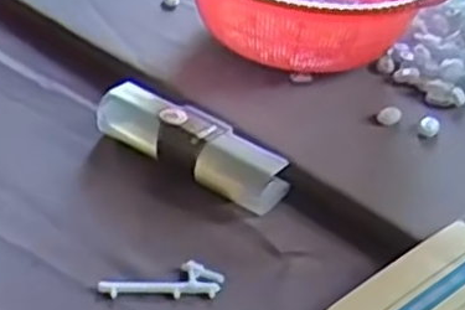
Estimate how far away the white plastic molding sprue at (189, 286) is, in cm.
54.6
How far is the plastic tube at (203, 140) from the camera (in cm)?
63.8
